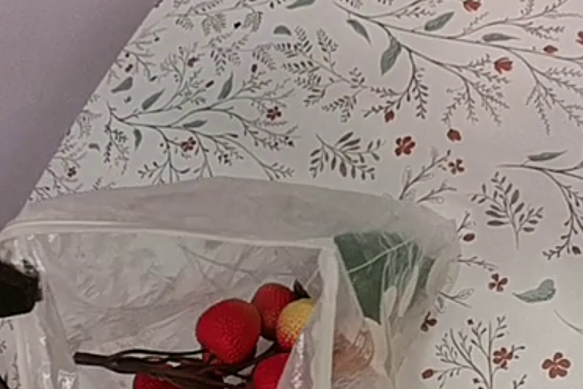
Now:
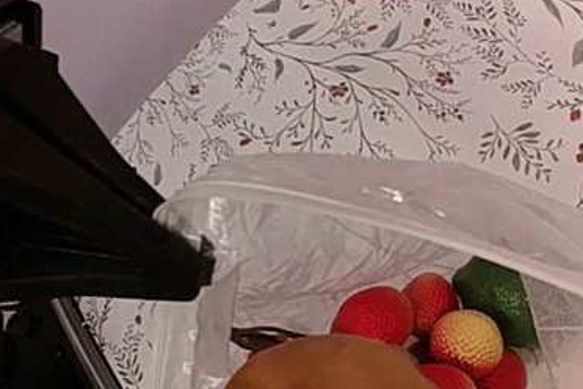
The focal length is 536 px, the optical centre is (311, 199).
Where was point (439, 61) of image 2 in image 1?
[268, 100]
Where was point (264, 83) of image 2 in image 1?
[127, 153]
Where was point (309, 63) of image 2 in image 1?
[161, 127]
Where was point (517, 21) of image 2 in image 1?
[330, 47]
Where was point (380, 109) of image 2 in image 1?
[223, 152]
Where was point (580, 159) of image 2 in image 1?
[399, 152]
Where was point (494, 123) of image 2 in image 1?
[320, 140]
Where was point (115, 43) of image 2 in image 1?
out of view
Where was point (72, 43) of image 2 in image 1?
out of view
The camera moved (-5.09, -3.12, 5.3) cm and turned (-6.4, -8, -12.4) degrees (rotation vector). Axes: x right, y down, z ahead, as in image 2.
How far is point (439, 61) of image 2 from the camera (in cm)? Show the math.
Match in image 1: (268, 100)
Lens distortion: too large to triangulate
Estimated depth ~ 41.4 cm
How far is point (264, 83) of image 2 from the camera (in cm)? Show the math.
Match in image 1: (127, 153)
Lens distortion: too large to triangulate
Estimated depth ~ 48.6 cm
